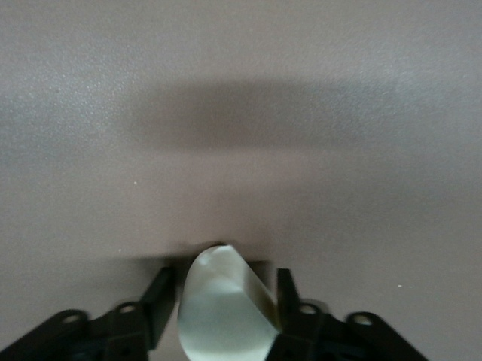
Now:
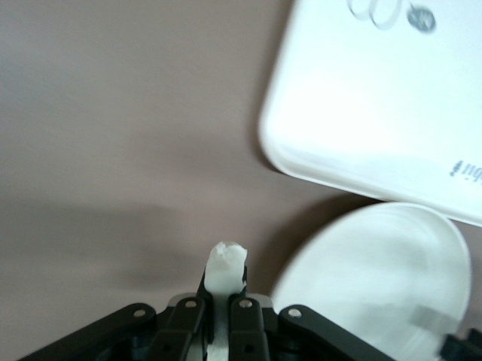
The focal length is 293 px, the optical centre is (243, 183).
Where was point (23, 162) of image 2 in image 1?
[442, 155]
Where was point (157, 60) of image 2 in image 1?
out of view
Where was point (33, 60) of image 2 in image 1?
[457, 37]
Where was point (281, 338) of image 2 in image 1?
on the gripper
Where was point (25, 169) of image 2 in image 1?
[444, 163]
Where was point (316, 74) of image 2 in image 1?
out of view
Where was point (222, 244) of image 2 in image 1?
moved
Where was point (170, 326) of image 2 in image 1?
on the gripper
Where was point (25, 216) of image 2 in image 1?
[441, 213]
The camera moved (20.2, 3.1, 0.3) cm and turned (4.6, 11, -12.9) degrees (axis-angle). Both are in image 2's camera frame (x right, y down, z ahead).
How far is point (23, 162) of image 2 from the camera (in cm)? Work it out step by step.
In image 1: (442, 155)
Lens distortion: small
Corrected for the turn = (442, 155) rotated by (-4.6, -11, 12.9) degrees = (368, 215)
Disparity in x = 368 − 23 = 345 px
Pixels from centre = 368 − 243 = 125 px
Depth = (focal length × move right − pixels from centre × move ahead) ÷ disparity = (293 × 20.2 − 125 × 0.3) ÷ 345 = (5918.6 − 37.5) ÷ 345 = 5881.1 ÷ 345 = 17.0 cm
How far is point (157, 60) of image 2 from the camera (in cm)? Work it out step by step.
In image 1: out of view, so can't triangulate
Estimated depth ≈ 17.6 cm
